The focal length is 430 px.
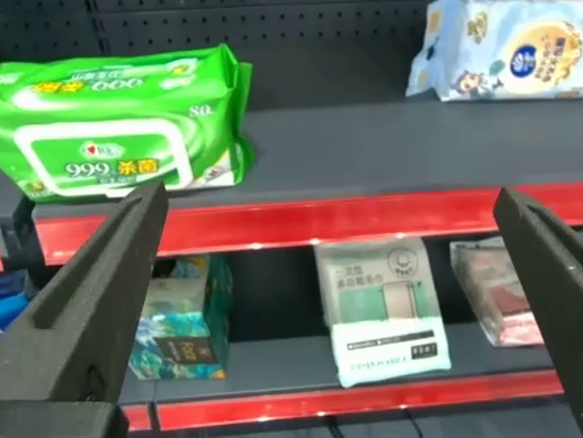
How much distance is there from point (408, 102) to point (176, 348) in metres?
0.456

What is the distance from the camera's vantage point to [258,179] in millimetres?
382

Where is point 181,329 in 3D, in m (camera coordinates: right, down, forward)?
(-0.149, 0.148, 0.586)

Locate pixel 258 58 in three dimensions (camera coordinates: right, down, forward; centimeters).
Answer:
(-4.5, -21.1, 57.3)

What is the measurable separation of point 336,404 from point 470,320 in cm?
27.3

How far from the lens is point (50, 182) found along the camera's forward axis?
1.159 feet

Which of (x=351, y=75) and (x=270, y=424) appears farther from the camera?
(x=270, y=424)

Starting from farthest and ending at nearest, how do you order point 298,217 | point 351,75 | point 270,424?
1. point 270,424
2. point 351,75
3. point 298,217

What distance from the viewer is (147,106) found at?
0.299 meters

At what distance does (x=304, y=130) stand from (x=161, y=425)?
1.767 feet

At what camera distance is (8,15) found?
564 millimetres

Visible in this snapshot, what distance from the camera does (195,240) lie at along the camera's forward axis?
14.86 inches

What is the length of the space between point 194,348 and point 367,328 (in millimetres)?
261

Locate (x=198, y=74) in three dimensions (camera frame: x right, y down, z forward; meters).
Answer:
(-0.066, -0.100, 0.303)

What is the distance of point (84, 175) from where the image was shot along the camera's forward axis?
0.344 metres

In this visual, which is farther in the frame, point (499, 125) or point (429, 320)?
point (429, 320)

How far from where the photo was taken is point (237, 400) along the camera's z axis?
687 mm

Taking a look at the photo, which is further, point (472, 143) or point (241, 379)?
point (241, 379)

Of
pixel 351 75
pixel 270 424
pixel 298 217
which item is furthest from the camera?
pixel 270 424

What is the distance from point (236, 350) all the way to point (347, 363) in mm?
192

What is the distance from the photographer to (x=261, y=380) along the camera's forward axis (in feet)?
2.290

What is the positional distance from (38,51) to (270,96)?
13.64 inches

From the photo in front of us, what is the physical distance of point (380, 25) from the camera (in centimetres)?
58.6
